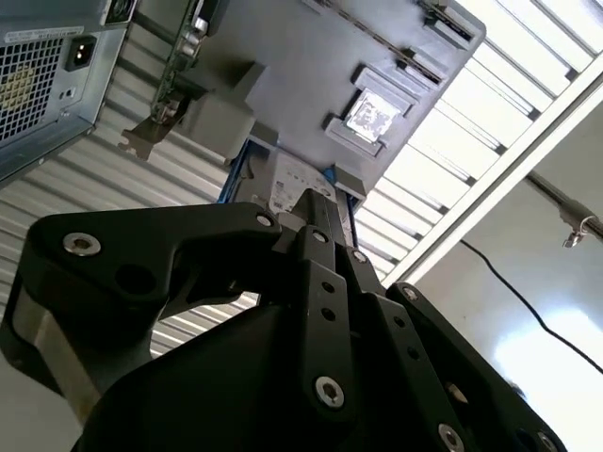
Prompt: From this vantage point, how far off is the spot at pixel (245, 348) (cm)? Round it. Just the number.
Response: 7

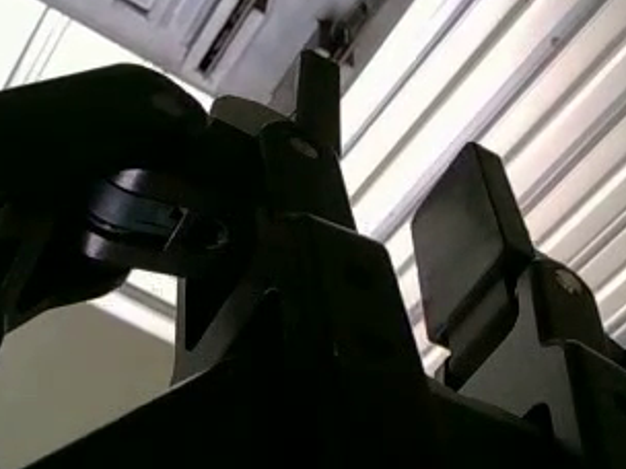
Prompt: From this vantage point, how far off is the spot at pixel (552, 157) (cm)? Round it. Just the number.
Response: 33

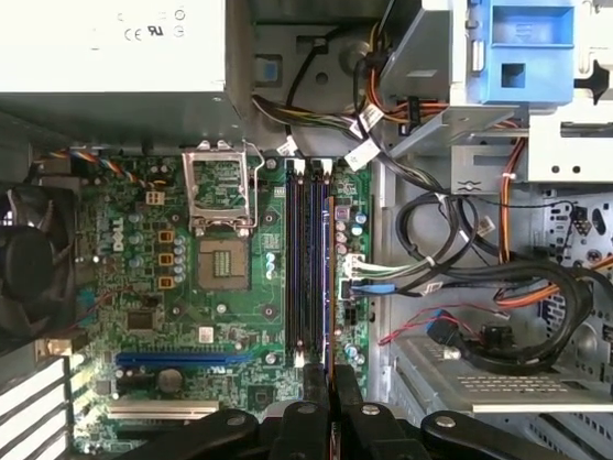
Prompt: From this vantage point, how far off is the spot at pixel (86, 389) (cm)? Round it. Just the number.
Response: 35

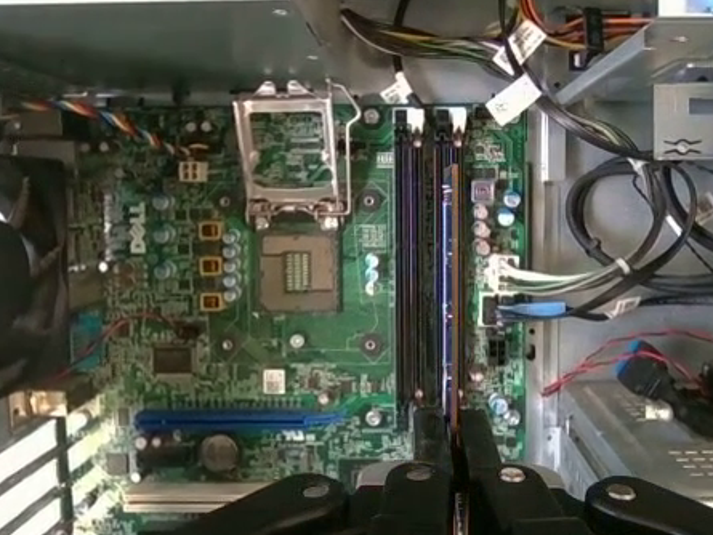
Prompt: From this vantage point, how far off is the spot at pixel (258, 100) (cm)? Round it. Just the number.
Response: 30

